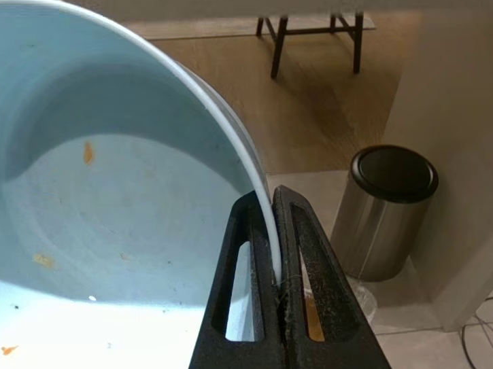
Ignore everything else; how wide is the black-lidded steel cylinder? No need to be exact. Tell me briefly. Probably around 0.19 metres.
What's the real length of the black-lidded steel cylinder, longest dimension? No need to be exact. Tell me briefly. Estimated 0.36 metres.
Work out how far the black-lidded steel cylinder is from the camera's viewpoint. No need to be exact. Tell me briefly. 1.02 metres, roughly.
